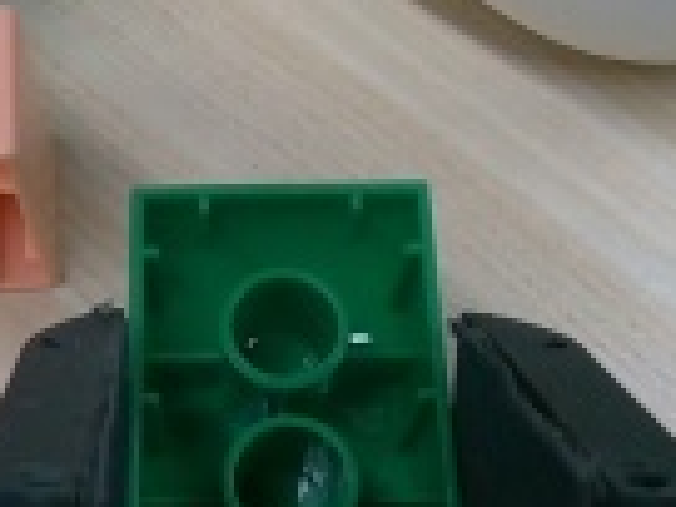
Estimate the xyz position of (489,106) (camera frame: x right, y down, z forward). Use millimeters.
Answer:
(20, -20, 153)

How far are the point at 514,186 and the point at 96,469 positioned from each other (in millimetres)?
87

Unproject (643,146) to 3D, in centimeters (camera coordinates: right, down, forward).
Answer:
(4.0, -1.4, 15.2)

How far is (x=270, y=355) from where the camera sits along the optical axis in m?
0.10

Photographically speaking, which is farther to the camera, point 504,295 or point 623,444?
point 504,295

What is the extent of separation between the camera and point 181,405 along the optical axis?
97 millimetres

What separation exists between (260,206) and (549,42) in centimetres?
7.0

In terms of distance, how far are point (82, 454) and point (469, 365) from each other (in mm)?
37

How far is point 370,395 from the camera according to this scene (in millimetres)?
100

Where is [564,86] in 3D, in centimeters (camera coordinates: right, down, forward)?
(3.0, -2.3, 15.5)

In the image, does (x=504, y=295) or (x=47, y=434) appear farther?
(x=504, y=295)

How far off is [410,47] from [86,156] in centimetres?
4.8

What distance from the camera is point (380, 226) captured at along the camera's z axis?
0.10 metres

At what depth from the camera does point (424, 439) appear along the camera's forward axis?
0.322 feet

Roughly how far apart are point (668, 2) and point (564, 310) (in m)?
0.04

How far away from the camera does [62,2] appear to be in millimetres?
155

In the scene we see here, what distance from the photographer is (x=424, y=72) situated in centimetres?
15.5

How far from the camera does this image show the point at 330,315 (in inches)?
3.86

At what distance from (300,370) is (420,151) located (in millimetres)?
53

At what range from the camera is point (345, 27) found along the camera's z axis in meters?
0.16
